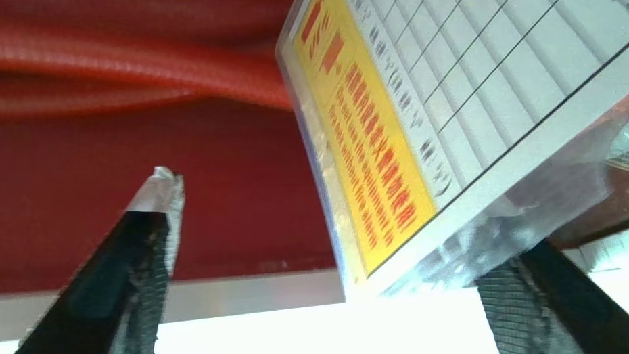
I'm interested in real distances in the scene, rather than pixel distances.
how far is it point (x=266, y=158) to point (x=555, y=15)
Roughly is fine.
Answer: Approximately 21 centimeters.
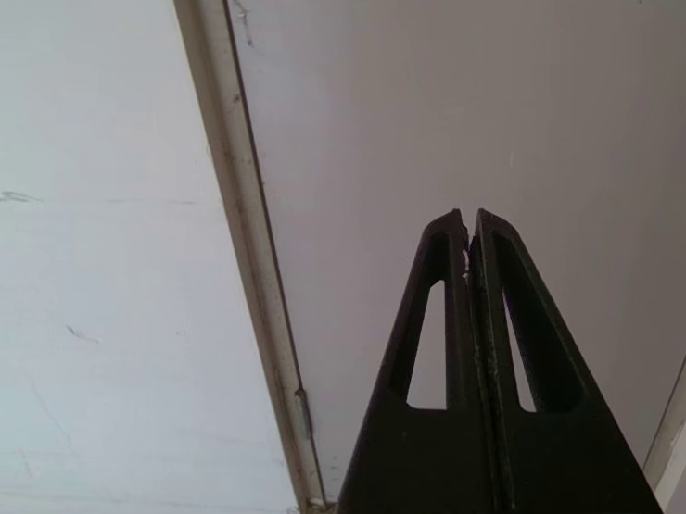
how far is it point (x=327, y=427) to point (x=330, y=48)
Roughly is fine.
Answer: Approximately 56 centimeters.
